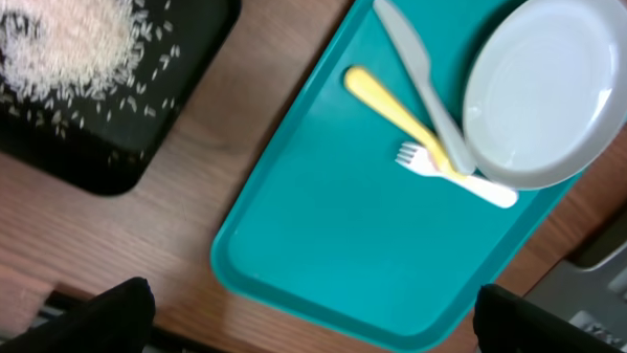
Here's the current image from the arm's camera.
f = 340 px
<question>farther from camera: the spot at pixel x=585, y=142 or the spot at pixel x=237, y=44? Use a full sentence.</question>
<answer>Between the spot at pixel x=585, y=142 and the spot at pixel x=237, y=44, the more distant from the lens is the spot at pixel x=585, y=142.</answer>
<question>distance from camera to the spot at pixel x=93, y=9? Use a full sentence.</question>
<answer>The spot at pixel x=93, y=9 has a depth from the camera of 23.9 centimetres.</answer>
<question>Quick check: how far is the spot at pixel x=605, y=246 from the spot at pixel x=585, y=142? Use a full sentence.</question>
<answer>Measured in 3D, the distance from the spot at pixel x=605, y=246 to the spot at pixel x=585, y=142 is 14.1 centimetres.</answer>
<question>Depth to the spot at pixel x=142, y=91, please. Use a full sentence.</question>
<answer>The spot at pixel x=142, y=91 has a depth from the camera of 26.5 centimetres.</answer>
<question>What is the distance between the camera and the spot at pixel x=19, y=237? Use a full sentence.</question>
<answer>The distance between the lens and the spot at pixel x=19, y=237 is 28.9 centimetres.</answer>
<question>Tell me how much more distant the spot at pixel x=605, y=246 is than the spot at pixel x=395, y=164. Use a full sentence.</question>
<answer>Subtracting the depth of the spot at pixel x=395, y=164 from that of the spot at pixel x=605, y=246 gives 6.9 centimetres.</answer>
